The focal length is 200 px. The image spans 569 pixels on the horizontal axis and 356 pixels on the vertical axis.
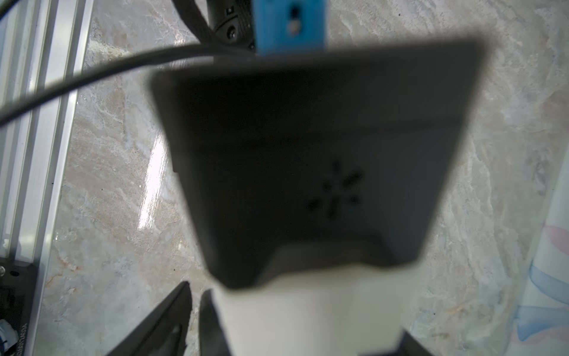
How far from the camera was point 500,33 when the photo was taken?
299 mm

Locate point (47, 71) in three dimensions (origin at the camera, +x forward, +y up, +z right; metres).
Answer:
(0.251, 0.126, -0.284)

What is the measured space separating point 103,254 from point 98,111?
7.05 inches

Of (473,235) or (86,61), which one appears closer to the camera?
(86,61)

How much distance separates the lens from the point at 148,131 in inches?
10.50

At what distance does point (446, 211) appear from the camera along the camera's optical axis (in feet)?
1.03

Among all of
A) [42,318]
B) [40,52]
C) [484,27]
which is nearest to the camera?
[40,52]

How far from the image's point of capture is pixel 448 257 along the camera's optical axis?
320mm

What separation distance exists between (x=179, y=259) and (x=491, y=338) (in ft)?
1.74

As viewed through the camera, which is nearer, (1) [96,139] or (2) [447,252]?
(1) [96,139]

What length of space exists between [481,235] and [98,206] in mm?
578

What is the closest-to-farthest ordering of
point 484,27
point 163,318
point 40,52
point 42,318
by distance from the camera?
point 163,318
point 40,52
point 42,318
point 484,27

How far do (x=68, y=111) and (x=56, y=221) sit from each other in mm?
138

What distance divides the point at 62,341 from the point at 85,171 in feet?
0.74

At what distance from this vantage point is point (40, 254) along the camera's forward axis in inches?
10.49

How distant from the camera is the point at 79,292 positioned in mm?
275

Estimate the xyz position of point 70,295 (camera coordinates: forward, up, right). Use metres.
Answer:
(0.274, -0.151, -0.278)

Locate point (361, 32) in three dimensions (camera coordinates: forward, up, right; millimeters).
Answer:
(280, 191, 127)

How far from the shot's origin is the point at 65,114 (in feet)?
0.84

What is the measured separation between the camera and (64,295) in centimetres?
27.4

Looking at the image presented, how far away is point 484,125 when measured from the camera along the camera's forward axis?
12.09 inches

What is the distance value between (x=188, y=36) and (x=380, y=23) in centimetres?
26.6
